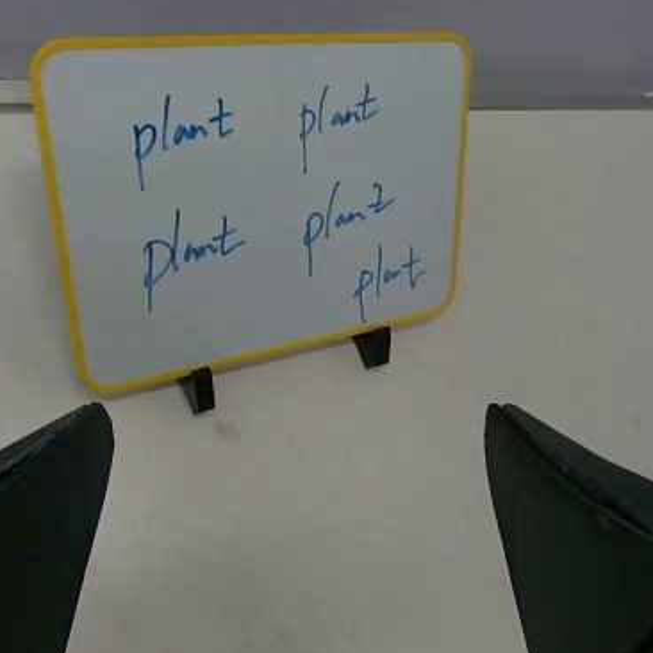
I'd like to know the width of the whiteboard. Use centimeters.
20.8
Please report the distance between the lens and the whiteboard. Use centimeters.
45.3
